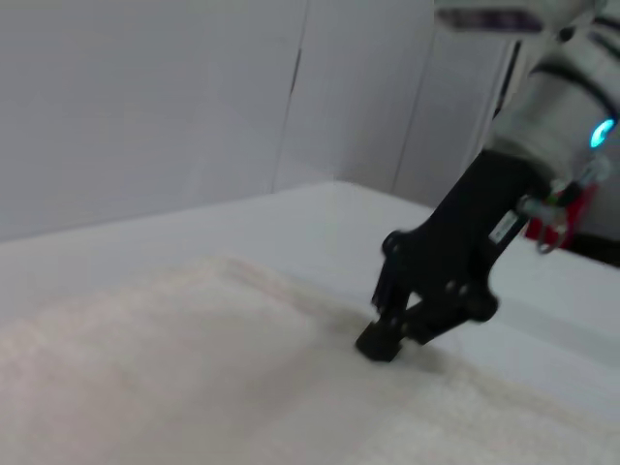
Query: Where along the depth axis is the towel at column 195, row 379, counting from the camera (centimetres)?
Result: about 33.3 centimetres
Query: Where along the depth axis is the spot at column 204, row 214, counting from the camera (centimetres)?
Result: about 61.2 centimetres
Query: Where along the depth axis is the spot at column 31, row 293, counting from the camera (centimetres)?
Result: about 39.1 centimetres
Query: Where along the depth axis is the spot at column 125, row 408, counting from the camera (centimetres)?
Result: about 29.8 centimetres
Query: Where along the depth axis is the spot at column 495, row 141, counting from the camera (centimetres)?
Result: about 36.1 centimetres
Query: Where along the depth axis is the spot at column 37, row 52, counting from the camera (centimetres)?
Result: about 41.2 centimetres
Query: Tell me which of the spot at column 329, row 305 and the spot at column 61, row 346 is more distant from the lens.
Result: the spot at column 329, row 305
Query: Could you tell me how far apart the spot at column 31, row 293 and the towel at column 195, row 379 really are (centimetres)?
Result: about 13.8 centimetres
